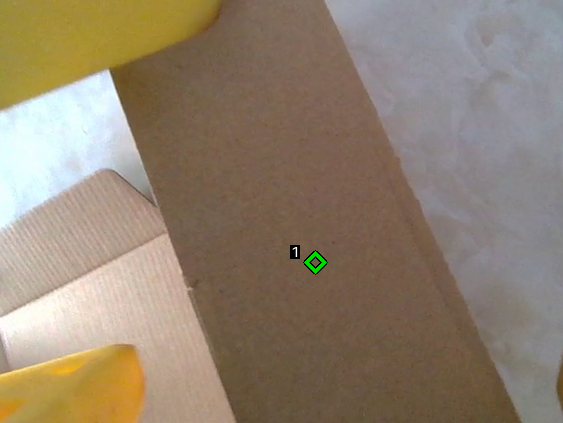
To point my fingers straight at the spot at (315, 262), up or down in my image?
The answer is up.
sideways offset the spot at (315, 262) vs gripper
Looks like 0.006m left.
